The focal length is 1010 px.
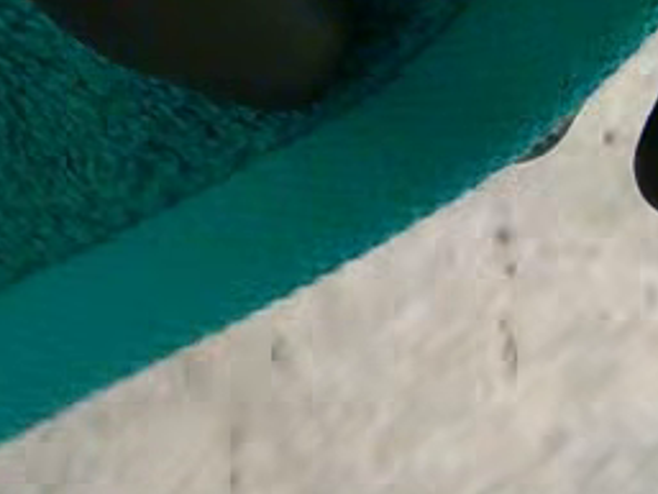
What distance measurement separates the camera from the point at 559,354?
2.348ft

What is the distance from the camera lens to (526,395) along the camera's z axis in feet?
2.30

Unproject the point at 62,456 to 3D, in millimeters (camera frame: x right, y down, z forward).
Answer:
(-142, 112, 559)

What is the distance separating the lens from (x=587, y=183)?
738 mm

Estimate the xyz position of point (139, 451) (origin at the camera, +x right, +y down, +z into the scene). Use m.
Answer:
(-0.105, 0.114, 0.578)

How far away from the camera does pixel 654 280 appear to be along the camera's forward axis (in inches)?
29.93

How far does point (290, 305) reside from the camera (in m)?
0.62

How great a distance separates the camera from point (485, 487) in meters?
0.68

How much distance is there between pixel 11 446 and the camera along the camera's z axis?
54.8 centimetres

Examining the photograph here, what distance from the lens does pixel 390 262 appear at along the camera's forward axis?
2.157 ft

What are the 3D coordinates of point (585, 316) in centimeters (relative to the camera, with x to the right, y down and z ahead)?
(18.6, 5.0, 72.8)

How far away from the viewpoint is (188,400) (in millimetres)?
591
